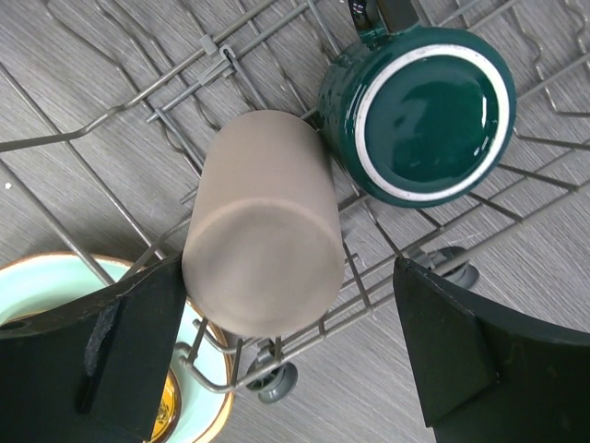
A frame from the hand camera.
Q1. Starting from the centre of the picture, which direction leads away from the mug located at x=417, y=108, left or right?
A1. left

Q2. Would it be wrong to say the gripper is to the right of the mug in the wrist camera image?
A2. yes

